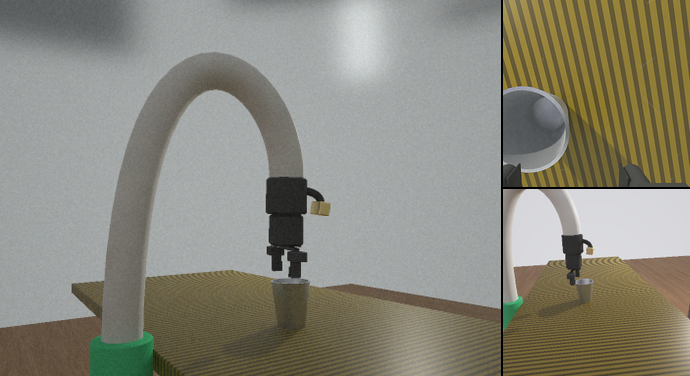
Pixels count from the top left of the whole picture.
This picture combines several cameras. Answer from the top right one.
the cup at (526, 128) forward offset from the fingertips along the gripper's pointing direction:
0.07m
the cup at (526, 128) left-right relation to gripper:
left
